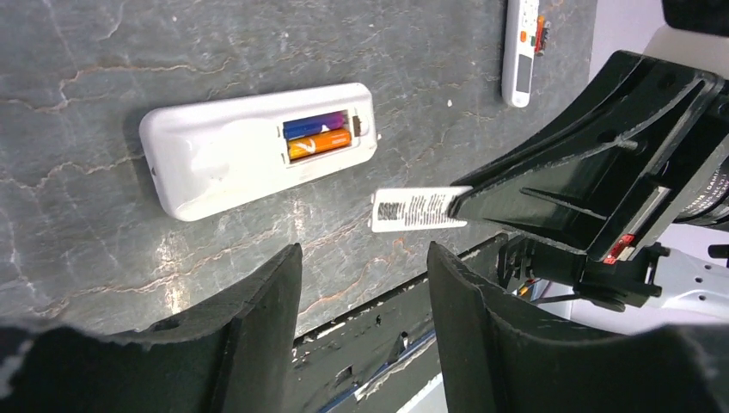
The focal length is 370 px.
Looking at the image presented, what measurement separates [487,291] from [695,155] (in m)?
0.151

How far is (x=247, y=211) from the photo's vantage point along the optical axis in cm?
19.9

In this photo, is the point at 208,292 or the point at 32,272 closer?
the point at 32,272

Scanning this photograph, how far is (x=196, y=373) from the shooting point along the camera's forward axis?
58mm

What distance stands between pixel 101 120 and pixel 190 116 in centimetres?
3.3

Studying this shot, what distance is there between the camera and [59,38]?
13.3 cm

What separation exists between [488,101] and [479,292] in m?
0.333

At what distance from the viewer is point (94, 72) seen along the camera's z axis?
0.465ft

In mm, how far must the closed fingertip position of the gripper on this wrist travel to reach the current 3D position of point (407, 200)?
47

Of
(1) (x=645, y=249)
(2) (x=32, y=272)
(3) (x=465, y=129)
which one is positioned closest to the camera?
(2) (x=32, y=272)

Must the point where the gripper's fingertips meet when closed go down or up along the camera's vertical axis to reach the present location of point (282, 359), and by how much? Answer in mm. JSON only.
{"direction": "down", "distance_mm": 27}

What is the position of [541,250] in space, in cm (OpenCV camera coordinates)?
(23.3, 6.0, 50.2)

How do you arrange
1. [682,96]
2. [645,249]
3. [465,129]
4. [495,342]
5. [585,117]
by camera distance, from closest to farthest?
[495,342], [682,96], [585,117], [465,129], [645,249]

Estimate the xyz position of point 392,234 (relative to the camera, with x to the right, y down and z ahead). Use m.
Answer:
(0.018, 0.022, 0.296)

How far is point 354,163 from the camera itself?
0.757ft

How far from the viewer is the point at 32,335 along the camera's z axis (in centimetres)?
3.4

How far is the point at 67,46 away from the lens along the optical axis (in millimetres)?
135

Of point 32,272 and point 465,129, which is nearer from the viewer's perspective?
point 32,272

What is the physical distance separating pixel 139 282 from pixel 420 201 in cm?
13.6

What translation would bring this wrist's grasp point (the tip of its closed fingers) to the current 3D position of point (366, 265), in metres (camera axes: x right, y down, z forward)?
(0.000, 0.025, 0.130)

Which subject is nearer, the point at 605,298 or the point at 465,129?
the point at 465,129

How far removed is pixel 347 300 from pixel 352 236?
1.89 inches

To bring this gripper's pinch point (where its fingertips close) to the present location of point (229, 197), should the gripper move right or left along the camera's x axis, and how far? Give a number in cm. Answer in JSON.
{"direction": "left", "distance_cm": 6.3}

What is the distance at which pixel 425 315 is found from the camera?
0.351 meters

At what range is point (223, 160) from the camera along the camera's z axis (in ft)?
0.540

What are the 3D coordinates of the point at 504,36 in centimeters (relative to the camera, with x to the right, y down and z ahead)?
(14.1, -17.9, 38.8)

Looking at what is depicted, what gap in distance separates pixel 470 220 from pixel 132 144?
0.534 ft
